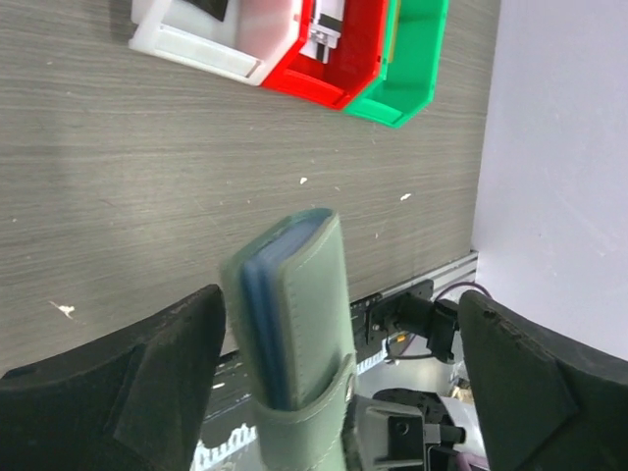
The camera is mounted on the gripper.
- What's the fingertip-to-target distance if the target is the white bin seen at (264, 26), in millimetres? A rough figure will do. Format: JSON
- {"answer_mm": 322}
